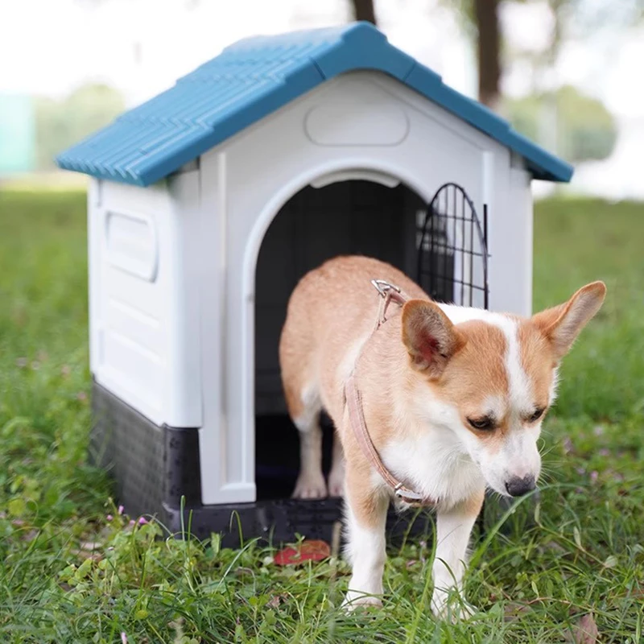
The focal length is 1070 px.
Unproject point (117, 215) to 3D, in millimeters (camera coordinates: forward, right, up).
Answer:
(4812, -922, 480)

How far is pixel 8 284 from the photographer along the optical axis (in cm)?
873

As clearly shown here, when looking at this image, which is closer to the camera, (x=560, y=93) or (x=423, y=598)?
(x=423, y=598)

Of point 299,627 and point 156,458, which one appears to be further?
point 156,458

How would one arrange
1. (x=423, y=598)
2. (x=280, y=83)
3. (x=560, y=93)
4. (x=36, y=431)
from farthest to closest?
(x=560, y=93) → (x=36, y=431) → (x=280, y=83) → (x=423, y=598)

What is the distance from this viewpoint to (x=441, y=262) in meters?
4.97

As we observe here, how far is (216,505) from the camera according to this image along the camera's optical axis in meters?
4.12

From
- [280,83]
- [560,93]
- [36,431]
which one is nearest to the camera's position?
[280,83]

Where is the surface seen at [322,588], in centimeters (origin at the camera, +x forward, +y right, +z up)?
(343, 0, -85)

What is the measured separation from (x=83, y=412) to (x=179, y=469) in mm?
1574

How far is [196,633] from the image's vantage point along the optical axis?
10.3 ft

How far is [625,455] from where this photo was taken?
5.13 metres

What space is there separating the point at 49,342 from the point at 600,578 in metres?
4.63

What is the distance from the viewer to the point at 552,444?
4945mm

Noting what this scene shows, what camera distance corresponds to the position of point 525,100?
101 ft

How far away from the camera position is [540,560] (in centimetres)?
382

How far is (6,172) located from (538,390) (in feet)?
75.6

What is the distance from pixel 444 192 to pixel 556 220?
10.2 metres

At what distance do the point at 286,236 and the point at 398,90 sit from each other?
72.5 inches

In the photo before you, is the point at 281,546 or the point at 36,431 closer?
the point at 281,546

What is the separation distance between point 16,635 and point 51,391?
9.15ft

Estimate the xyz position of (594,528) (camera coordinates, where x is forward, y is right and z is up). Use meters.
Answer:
(4.05, 1.03, -0.78)

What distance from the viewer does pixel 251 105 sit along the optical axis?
3.92 metres
